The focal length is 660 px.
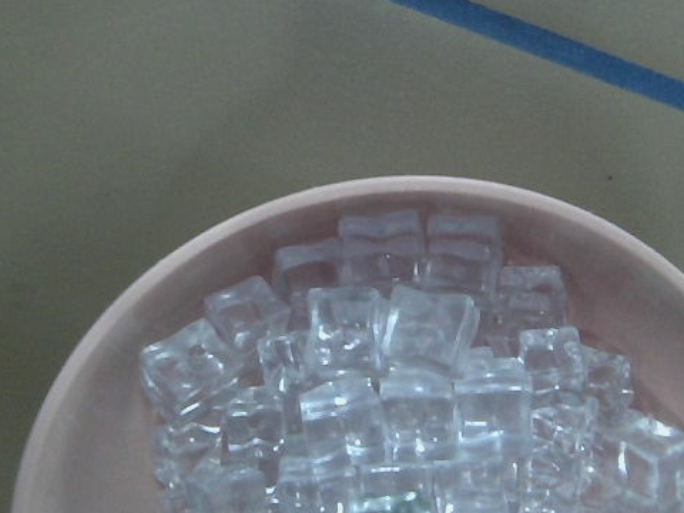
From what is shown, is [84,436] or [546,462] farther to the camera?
[546,462]

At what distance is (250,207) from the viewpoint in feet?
0.83

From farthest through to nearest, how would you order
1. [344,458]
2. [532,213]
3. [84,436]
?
[344,458] → [84,436] → [532,213]

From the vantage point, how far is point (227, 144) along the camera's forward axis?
249 mm

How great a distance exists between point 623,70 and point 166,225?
18.5 cm

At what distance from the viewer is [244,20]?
9.55 inches

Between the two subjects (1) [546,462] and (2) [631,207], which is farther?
(2) [631,207]

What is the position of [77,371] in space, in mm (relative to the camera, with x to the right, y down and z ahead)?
(-64, 28, 160)

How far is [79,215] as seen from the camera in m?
0.25

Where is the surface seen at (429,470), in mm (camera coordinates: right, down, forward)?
(27, 66, 207)

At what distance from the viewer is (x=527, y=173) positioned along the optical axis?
0.833ft

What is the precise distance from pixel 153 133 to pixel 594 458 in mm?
191

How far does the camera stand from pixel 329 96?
24.8 cm

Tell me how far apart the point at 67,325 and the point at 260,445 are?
0.10 meters

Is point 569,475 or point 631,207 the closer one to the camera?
point 569,475

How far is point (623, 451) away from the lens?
0.21 m

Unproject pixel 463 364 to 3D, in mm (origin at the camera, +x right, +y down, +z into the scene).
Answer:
(37, 33, 202)

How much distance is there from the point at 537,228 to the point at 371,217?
0.05m

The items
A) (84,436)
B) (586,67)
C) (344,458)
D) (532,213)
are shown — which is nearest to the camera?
(532,213)

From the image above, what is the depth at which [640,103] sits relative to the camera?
0.25m

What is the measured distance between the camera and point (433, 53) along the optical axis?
0.807ft

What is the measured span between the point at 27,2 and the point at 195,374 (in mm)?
152

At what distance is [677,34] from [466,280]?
0.448ft
